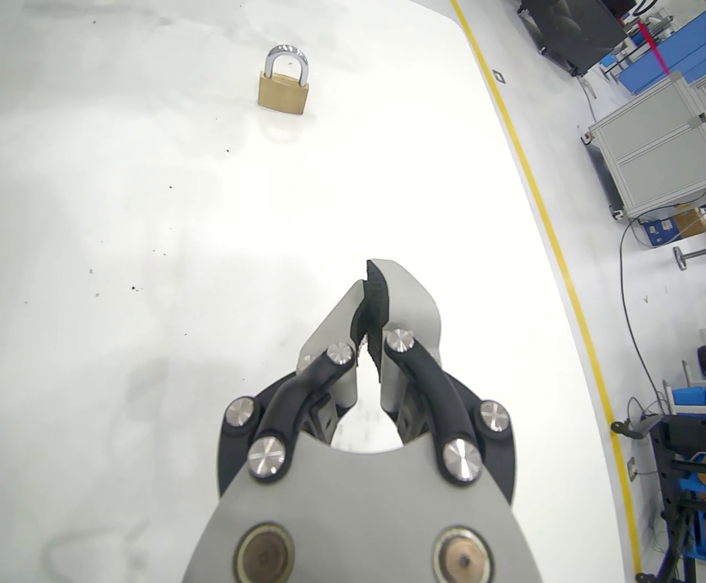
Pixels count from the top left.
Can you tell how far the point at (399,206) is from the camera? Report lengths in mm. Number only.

298

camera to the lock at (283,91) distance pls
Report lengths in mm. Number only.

252

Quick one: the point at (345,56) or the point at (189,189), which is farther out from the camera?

point at (345,56)

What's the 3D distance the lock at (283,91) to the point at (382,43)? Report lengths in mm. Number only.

227

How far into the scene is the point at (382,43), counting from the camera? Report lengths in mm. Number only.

372

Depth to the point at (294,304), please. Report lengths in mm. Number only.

220

